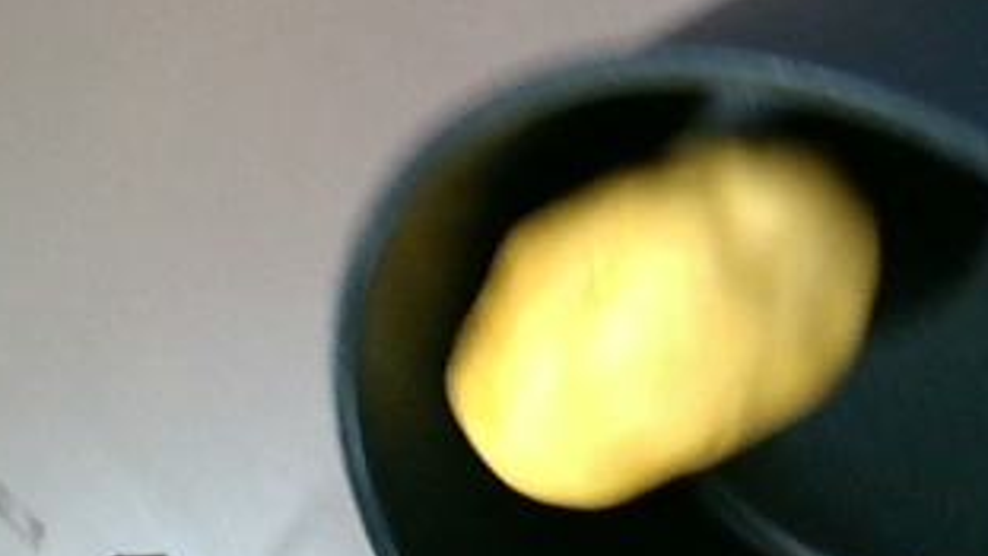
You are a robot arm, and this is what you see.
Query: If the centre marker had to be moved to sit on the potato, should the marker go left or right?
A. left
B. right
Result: B. right
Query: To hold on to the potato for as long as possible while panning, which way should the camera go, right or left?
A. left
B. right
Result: B. right
